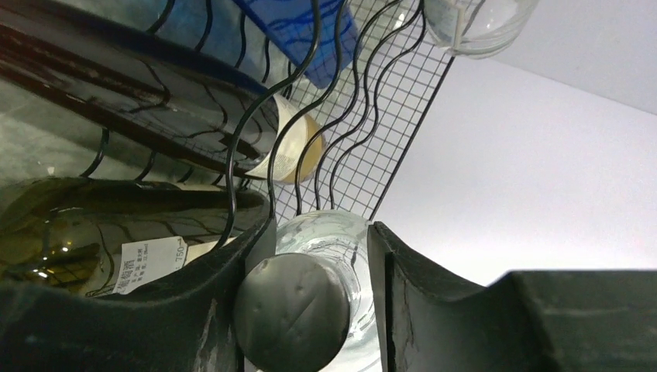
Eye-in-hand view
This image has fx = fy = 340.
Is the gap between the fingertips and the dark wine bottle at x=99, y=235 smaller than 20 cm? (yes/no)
Yes
